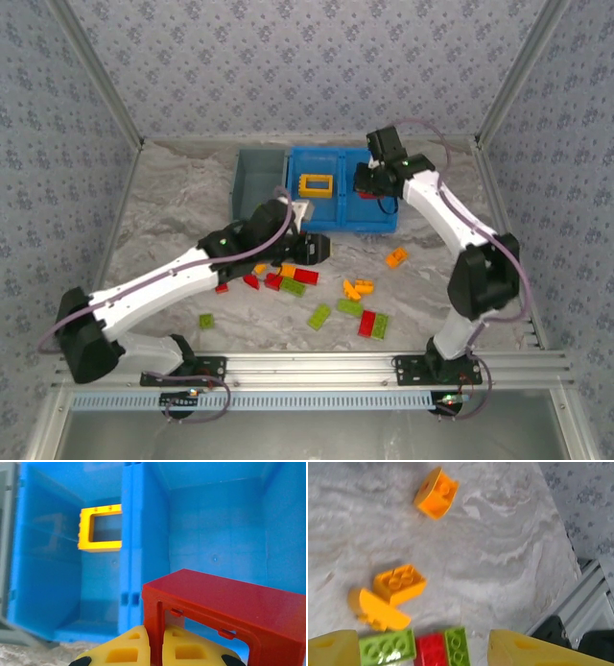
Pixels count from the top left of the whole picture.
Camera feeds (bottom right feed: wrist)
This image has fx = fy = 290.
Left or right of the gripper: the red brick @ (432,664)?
right
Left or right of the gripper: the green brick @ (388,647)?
left
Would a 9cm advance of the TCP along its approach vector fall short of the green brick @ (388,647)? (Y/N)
Y
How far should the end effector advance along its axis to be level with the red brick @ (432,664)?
15.9cm
